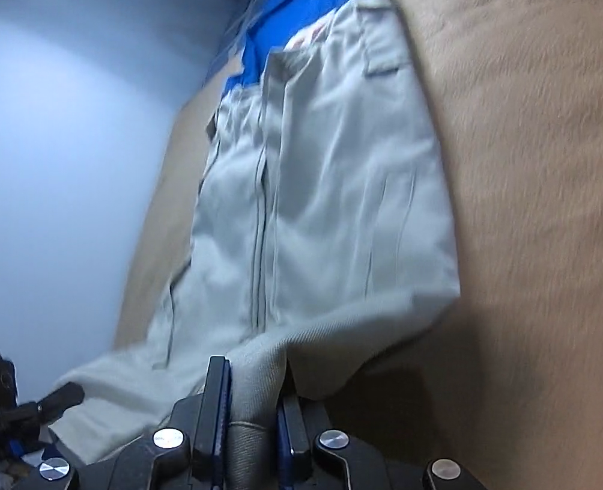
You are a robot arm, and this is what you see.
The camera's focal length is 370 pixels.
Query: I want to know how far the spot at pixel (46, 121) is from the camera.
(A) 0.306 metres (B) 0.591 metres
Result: (B) 0.591 metres
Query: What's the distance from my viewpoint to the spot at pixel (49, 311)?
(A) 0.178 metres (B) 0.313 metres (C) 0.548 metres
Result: (C) 0.548 metres
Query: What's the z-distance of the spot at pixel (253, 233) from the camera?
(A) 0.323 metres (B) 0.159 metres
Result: (A) 0.323 metres
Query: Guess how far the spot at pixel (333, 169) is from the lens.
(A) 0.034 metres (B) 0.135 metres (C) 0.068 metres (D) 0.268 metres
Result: (D) 0.268 metres
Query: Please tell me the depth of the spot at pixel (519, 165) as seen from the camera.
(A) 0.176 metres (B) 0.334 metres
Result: (A) 0.176 metres
